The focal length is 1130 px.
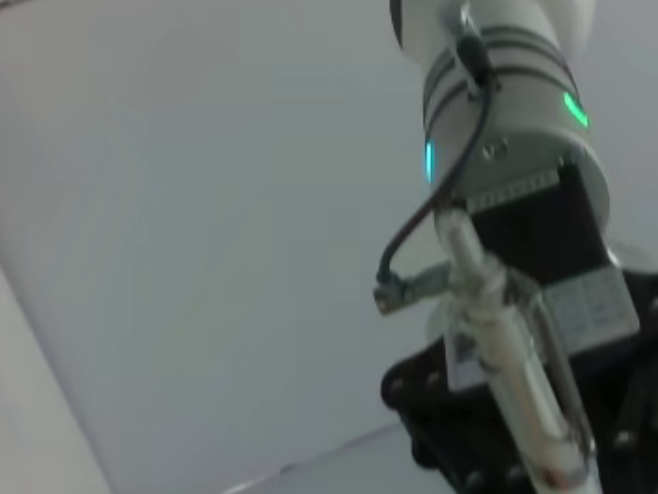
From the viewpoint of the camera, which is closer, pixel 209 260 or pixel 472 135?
pixel 472 135

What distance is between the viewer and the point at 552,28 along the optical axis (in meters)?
0.41

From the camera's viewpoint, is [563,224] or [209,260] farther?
[209,260]

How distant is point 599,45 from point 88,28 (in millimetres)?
363

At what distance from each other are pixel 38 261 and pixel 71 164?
7.6cm

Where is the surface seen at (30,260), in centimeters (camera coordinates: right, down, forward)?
(-21.1, 1.0, 82.0)

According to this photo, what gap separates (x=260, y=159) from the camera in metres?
0.82

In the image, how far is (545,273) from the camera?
0.33 metres

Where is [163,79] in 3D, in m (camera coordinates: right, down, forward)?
(-0.113, -0.115, 0.787)

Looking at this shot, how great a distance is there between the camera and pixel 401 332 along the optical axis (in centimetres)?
88.9

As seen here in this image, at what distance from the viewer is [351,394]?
2.960ft

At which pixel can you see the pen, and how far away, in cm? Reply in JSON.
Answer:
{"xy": [539, 424], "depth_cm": 26.4}

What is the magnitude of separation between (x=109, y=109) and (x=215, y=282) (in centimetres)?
14.9

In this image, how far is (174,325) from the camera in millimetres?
854

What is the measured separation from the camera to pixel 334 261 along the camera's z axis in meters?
0.86

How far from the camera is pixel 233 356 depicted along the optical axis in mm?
872

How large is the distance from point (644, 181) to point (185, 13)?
0.37m

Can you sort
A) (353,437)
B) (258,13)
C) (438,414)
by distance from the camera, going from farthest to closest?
(353,437) > (258,13) > (438,414)
